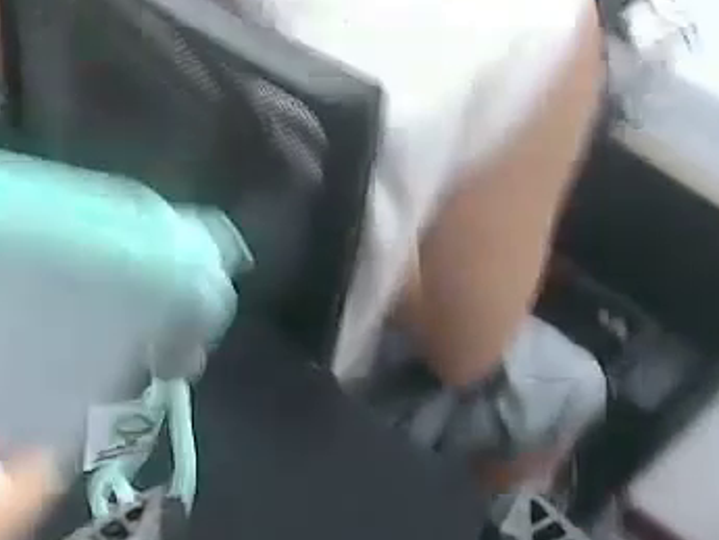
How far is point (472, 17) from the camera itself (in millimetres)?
536

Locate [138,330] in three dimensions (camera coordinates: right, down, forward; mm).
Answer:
(-43, 12, 179)

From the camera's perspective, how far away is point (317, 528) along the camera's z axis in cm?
42.3

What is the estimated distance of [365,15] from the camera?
1.762 ft

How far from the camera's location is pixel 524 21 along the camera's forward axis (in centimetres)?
53.9

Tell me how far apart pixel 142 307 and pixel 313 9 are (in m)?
0.393

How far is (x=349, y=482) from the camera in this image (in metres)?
0.453

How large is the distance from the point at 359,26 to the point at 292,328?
0.571 ft

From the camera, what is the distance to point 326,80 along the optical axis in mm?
488

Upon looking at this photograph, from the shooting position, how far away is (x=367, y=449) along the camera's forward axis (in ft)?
1.562

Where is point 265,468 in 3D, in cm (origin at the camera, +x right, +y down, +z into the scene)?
(-4.4, 9.4, 43.9)

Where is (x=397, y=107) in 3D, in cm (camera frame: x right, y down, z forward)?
(2.0, -8.9, 53.4)

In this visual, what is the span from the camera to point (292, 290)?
1.817 ft

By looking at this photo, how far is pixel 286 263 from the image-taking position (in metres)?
0.550
